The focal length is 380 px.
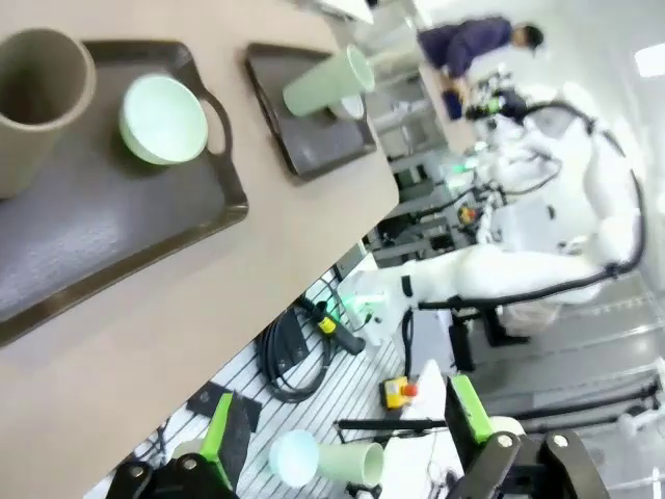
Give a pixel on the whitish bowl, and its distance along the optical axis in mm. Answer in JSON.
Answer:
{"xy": [353, 107], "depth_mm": 808}

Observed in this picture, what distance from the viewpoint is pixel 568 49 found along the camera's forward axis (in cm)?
352.9

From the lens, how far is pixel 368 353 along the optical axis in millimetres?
1017

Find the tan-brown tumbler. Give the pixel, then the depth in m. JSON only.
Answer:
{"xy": [36, 99], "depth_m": 0.229}

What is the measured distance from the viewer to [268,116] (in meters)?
0.630

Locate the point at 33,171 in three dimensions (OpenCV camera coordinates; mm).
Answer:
(-248, -71, 239)

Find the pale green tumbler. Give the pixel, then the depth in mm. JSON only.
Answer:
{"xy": [327, 84], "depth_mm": 615}

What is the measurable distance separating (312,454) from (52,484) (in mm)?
519

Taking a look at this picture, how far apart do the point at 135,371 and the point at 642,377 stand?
4210 mm

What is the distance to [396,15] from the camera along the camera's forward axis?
3336 mm

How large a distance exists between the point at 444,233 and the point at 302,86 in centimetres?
224.2

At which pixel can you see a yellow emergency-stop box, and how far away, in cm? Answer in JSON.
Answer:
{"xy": [397, 391], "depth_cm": 100.7}

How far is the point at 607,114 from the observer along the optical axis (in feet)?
11.608

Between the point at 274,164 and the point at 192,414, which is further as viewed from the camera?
the point at 274,164

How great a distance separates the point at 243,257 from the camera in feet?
1.713

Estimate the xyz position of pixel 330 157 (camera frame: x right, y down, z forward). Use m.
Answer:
(-0.001, -0.207, 0.776)

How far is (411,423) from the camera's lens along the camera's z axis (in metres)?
0.627

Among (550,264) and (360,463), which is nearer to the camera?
(360,463)

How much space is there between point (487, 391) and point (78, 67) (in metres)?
4.232

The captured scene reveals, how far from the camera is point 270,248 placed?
571 millimetres

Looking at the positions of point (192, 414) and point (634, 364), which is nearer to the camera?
point (192, 414)
